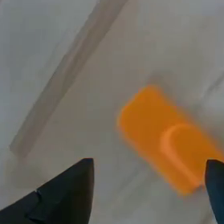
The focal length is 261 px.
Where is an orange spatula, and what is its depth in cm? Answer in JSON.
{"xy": [171, 140], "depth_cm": 13.6}
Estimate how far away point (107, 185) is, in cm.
14.8
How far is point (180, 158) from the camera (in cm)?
13.7
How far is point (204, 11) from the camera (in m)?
0.132
